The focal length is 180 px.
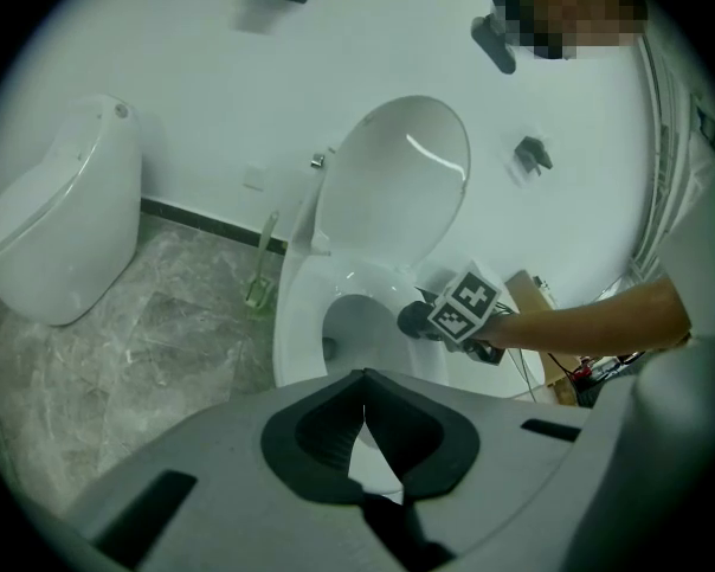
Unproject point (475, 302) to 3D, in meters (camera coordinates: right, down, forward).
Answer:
(0.160, 0.023, 0.218)

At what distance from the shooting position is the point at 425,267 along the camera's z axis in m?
1.040

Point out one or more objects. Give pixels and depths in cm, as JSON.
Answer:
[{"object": "toilet seat", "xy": [298, 322], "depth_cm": 28.5}, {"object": "raised lid", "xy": [405, 180], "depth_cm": 36.8}]

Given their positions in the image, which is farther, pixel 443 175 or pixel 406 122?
pixel 443 175

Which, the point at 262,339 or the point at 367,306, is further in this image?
the point at 262,339

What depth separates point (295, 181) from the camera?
2.054 feet

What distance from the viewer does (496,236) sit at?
88.1 cm

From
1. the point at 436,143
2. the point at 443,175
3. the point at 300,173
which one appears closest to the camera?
the point at 436,143

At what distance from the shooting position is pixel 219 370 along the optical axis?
0.464 metres

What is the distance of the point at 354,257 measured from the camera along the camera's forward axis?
0.432 meters

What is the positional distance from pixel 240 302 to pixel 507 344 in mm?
802

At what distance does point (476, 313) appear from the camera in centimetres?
21.2

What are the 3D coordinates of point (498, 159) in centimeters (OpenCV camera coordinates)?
(62.3, -55.5, 56.0)

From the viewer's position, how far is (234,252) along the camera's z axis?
2.464 feet

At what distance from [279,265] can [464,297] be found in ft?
2.701

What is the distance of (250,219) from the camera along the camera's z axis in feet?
2.378

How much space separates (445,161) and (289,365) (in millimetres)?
525

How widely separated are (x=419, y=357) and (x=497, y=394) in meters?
0.624
